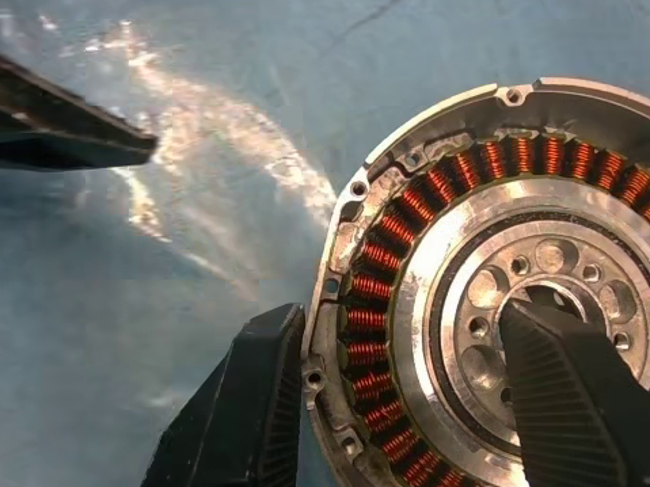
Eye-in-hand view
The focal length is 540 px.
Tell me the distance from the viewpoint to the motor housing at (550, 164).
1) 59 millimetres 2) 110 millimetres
2)
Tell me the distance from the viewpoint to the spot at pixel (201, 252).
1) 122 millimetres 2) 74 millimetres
1)
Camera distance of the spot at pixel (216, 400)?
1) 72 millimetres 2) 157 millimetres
1)
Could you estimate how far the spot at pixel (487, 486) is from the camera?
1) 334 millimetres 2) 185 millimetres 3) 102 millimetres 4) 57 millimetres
3)
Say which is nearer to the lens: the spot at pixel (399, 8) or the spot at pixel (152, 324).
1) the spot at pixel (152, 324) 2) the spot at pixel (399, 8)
1)
